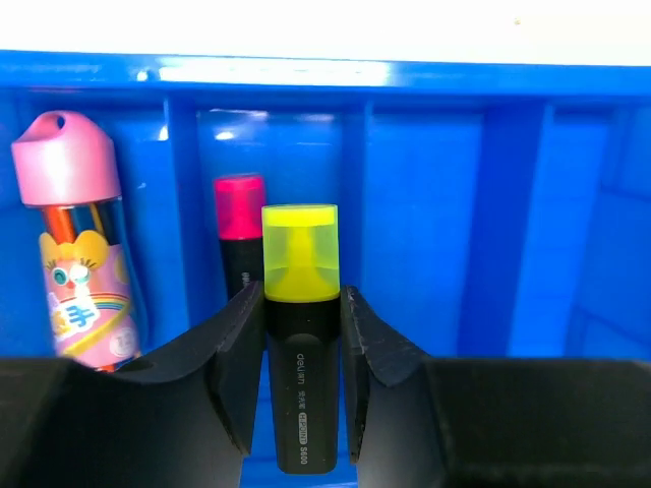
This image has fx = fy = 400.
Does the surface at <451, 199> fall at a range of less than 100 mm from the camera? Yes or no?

no

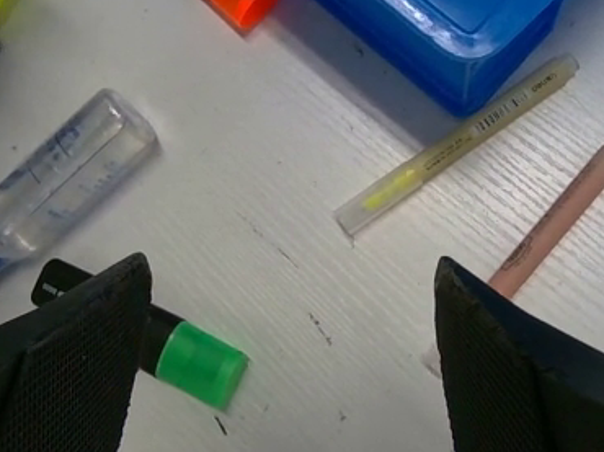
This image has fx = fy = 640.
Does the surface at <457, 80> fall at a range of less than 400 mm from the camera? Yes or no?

yes

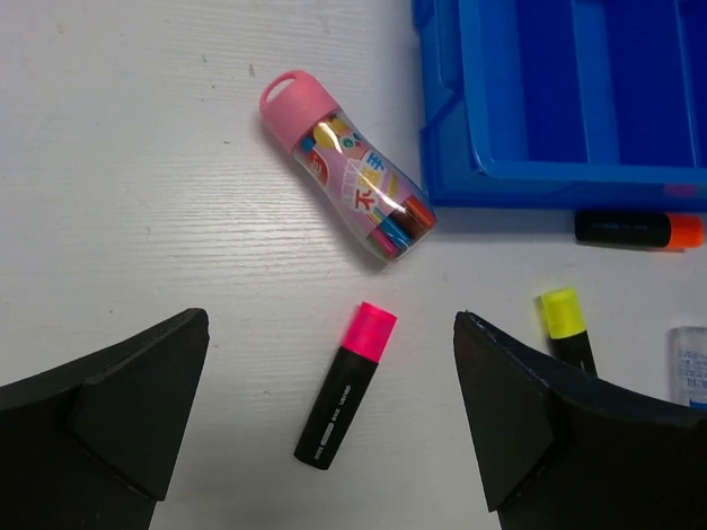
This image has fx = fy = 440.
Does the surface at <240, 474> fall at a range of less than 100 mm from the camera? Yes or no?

no

